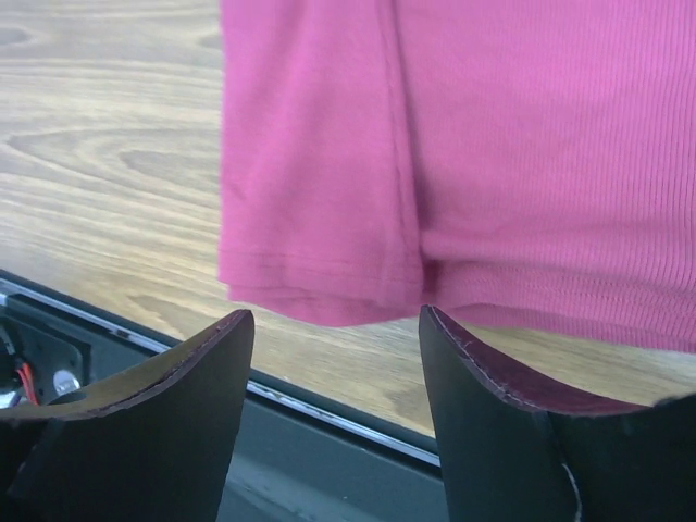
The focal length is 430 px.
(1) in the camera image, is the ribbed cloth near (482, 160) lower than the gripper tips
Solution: no
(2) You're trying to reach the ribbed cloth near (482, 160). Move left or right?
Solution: right
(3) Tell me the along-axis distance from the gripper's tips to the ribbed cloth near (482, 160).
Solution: around 69 mm
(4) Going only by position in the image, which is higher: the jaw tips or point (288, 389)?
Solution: the jaw tips
